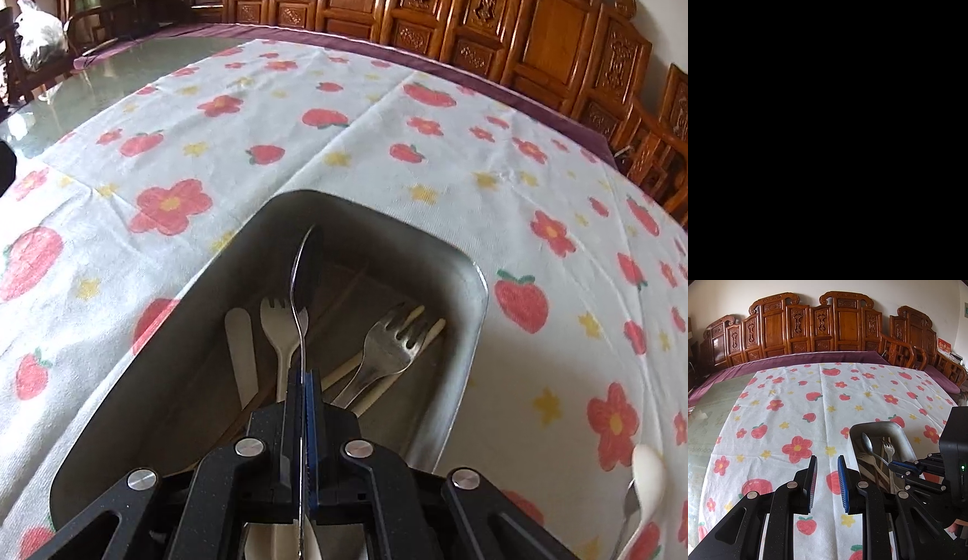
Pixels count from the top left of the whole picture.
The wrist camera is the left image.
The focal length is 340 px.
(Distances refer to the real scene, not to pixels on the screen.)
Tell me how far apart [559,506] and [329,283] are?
0.207 m

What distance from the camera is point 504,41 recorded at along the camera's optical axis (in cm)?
83.6

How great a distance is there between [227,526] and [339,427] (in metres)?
0.046

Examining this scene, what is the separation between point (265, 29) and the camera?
3.362 ft

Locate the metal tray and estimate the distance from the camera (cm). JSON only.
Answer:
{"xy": [462, 321], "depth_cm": 17.4}

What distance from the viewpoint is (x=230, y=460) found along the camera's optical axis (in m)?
0.069

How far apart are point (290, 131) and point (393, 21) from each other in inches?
40.05

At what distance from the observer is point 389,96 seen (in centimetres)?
41.1

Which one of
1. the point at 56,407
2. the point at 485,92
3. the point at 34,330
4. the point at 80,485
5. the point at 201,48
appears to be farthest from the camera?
the point at 485,92

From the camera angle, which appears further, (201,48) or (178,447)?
(201,48)

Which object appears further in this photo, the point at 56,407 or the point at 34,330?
the point at 34,330

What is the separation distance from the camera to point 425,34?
36.80 inches

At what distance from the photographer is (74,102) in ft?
1.251

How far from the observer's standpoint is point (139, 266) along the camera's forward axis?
0.671 ft

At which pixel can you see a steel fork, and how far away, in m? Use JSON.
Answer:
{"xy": [382, 350], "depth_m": 0.170}

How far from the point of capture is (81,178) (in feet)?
0.845

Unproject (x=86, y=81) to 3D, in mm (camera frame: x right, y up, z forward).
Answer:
(-488, 405, 444)

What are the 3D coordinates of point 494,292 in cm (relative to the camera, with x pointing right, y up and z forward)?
(10.9, -0.8, 23.0)

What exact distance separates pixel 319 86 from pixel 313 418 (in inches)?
17.32
